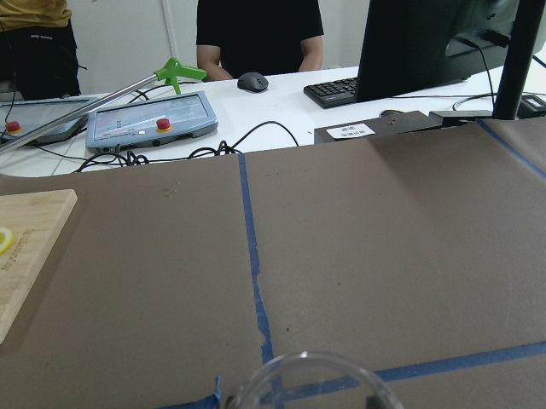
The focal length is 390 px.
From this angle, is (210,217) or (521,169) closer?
(210,217)

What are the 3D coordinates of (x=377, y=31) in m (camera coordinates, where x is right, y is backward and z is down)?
(0.158, -0.602, -0.262)

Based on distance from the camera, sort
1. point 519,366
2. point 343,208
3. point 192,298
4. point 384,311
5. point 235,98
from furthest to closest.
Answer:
point 235,98 → point 343,208 → point 192,298 → point 384,311 → point 519,366

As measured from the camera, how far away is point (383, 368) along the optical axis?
317 millimetres

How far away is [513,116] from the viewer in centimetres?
72.2

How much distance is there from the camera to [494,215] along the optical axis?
467 mm

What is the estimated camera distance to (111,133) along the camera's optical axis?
2.939 feet

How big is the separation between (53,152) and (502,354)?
934 mm

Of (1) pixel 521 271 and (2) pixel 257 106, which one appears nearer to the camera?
(1) pixel 521 271

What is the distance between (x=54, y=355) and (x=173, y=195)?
0.816ft

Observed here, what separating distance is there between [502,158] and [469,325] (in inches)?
12.81

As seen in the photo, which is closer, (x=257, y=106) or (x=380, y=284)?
(x=380, y=284)

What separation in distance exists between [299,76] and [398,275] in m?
0.955

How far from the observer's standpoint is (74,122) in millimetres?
957

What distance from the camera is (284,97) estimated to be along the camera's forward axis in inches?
42.77

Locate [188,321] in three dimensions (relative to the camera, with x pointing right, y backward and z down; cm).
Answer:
(-8.0, -36.6, 11.0)

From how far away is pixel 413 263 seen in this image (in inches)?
16.17

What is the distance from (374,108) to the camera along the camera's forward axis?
991mm

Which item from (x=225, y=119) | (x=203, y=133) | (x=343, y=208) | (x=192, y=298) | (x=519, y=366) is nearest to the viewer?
(x=519, y=366)

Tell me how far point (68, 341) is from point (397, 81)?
61.4 cm

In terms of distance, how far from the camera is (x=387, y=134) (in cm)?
72.8

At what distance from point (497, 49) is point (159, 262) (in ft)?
2.405

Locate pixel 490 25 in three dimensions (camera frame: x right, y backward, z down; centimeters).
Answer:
(38.9, -70.8, -32.0)
